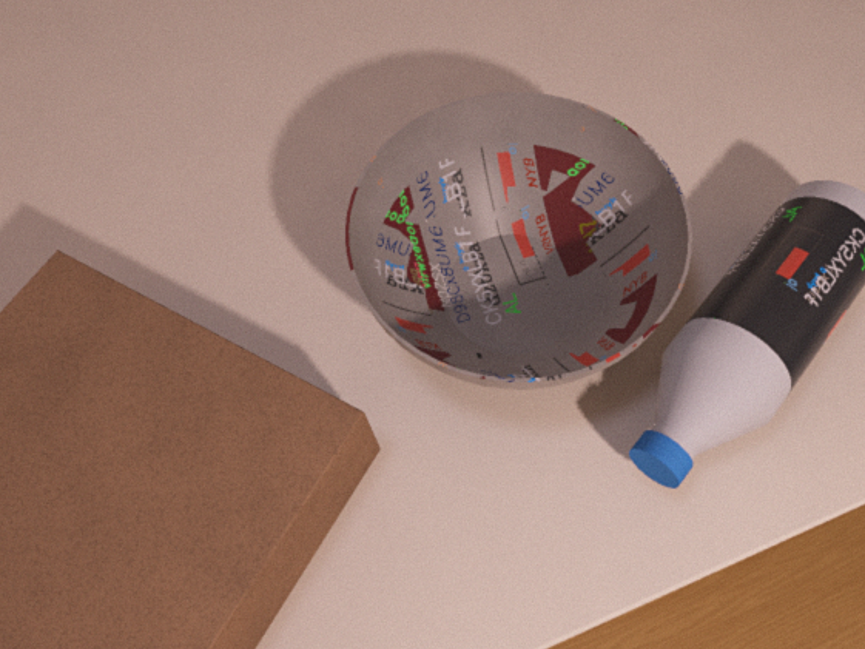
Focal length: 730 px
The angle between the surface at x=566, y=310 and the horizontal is 0 deg.
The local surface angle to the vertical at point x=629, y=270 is 39 deg.
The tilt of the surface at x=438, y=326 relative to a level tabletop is 44 deg.
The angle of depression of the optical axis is 62 deg.
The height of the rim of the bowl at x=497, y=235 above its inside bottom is 7 centimeters.
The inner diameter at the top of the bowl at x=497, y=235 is 18 centimeters.
